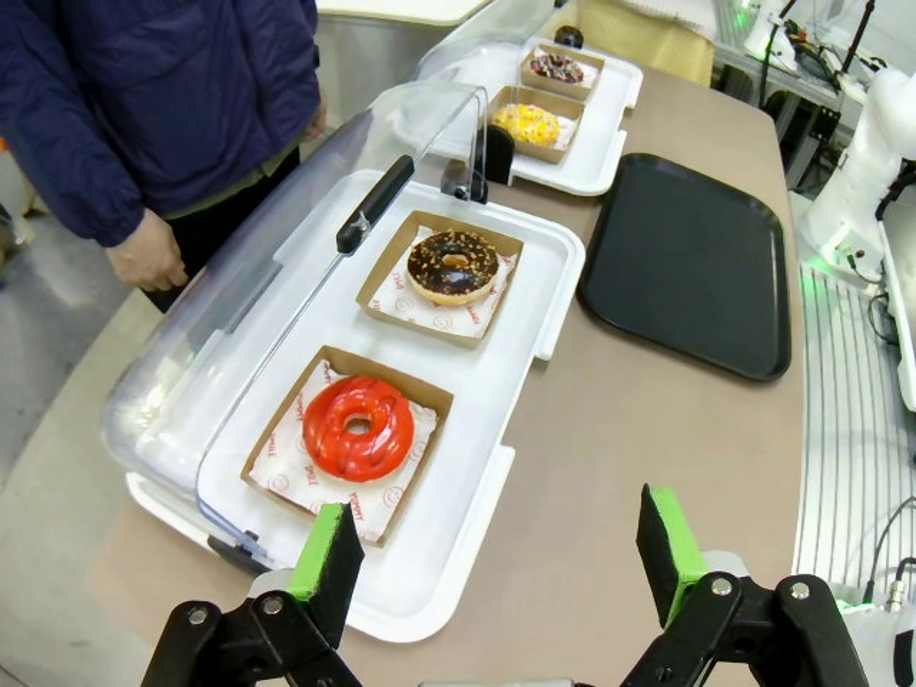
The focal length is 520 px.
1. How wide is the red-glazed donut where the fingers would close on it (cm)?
It's about 8.9 cm across.
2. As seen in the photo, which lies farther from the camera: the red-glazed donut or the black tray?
The black tray is more distant.
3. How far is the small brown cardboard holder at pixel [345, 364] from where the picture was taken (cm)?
Maybe 45.5 cm.
